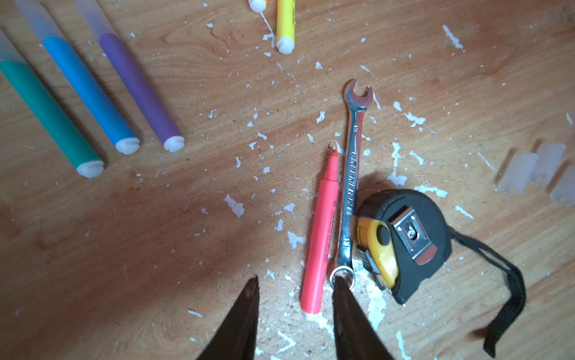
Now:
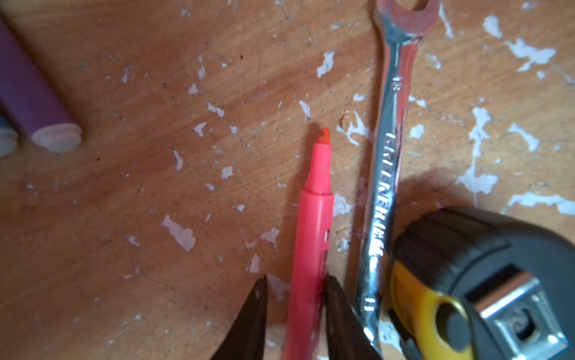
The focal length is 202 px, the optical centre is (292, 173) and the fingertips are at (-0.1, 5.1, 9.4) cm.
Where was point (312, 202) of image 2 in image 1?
[329, 184]
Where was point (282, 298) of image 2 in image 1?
[296, 246]
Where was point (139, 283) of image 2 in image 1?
[204, 239]
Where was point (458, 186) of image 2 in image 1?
[389, 181]
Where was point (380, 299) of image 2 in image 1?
[352, 242]
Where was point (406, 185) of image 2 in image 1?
[363, 180]
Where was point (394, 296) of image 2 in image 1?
[359, 236]
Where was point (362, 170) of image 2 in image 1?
[340, 171]
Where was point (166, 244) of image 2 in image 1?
[226, 213]
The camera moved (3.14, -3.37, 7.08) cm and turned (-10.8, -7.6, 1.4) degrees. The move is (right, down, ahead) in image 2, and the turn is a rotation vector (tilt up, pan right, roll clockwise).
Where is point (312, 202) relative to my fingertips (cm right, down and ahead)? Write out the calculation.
In image 1: (329, 184)
Lens distortion: small
With the camera's turn undone = (329, 184) rotated by (10.8, 7.6, -1.4) degrees = (358, 144)
Parallax in y = 144 - 202 = -58 px
Pixels from centre = 144 - 173 = -29 px
Depth = (focal length · move down - pixels from centre · move ahead) / parallax = (202 · (-3.37) - (-29) · 7.08) / (-58) = (-680.74 - (-205.32)) / (-58) = -475.42 / (-58) = 8.2 cm
Right of the camera = (x - centre x) · depth / focal length = (312 - 292) · 8.2 / 202 = 0.8 cm
Down from the camera = (y - centre y) · depth / focal length = (202 - 173) · 8.2 / 202 = 1.2 cm
Offset = (right, down, depth) - fingertips = (0.8, 1.2, 8.2) - (-0.1, 5.1, 9.4) = (0.9, -3.9, -1.2) cm
Is that point where the fingertips would close? no
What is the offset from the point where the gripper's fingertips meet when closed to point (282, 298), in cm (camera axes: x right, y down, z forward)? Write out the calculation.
In image 1: (296, 246)
Lens distortion: small
With the camera's turn undone = (296, 246) rotated by (10.8, 7.6, -1.4) degrees = (324, 205)
Parallax in y = 205 - 298 = -93 px
Pixels from centre = 205 - 173 = 32 px
Depth = (focal length · move down - pixels from centre · move ahead) / parallax = (202 · (-3.37) - 32 · 7.08) / (-93) = (-680.74 - 226.56) / (-93) = -907.3 / (-93) = 9.8 cm
Right of the camera ≈ -0.5 cm
Down from the camera ≈ 5.6 cm
Offset = (right, down, depth) - fingertips = (-0.5, 5.6, 9.8) - (-0.1, 5.1, 9.4) = (-0.4, 0.5, 0.4) cm
Is that point where the fingertips would close? yes
